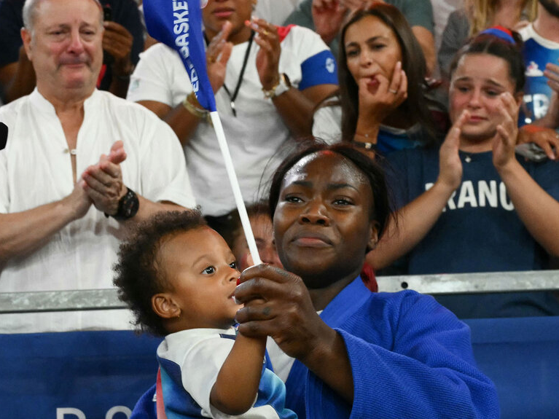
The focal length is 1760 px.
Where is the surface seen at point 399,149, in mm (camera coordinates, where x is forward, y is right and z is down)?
(6931, 474, -238)

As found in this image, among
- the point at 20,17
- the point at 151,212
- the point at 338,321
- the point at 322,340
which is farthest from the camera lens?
the point at 20,17

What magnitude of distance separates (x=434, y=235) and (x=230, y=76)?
119cm

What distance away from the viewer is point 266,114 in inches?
283

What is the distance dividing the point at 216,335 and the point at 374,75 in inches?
127

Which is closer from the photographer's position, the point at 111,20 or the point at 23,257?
the point at 23,257

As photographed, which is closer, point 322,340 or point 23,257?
point 322,340

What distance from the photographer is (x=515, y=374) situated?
5.34 metres

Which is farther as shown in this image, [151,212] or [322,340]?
[151,212]

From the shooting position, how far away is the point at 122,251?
14.1ft

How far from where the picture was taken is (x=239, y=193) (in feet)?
10.7

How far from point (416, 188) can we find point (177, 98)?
1107 millimetres

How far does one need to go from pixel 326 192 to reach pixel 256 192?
9.24 ft

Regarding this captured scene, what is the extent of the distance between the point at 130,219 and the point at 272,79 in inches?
46.5

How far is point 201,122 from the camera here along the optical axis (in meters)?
7.13

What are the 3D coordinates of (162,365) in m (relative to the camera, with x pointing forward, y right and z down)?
(3.88, -0.26, 0.34)

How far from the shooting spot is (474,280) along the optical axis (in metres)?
5.22

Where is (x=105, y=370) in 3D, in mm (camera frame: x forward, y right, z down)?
(5405, -536, 495)

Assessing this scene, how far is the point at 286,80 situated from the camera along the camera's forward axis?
7.12m

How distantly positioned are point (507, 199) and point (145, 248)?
274cm

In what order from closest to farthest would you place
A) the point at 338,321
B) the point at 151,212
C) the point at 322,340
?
the point at 322,340
the point at 338,321
the point at 151,212

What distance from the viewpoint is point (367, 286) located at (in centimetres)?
469

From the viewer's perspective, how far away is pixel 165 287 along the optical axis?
4011 millimetres
